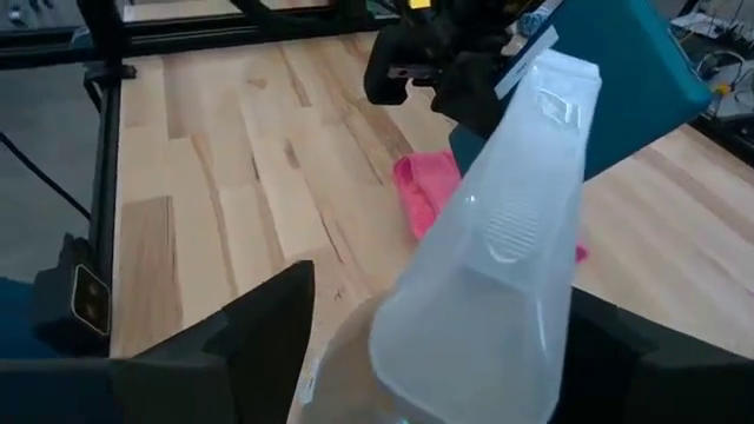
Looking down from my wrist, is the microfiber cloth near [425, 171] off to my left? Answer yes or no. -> no
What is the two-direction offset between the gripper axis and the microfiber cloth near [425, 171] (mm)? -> right by 40 millimetres; down by 42 millimetres
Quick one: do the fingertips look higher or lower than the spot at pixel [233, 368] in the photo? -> higher
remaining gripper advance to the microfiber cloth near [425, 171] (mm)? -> approx. 283 millimetres
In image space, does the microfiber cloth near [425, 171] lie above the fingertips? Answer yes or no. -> yes
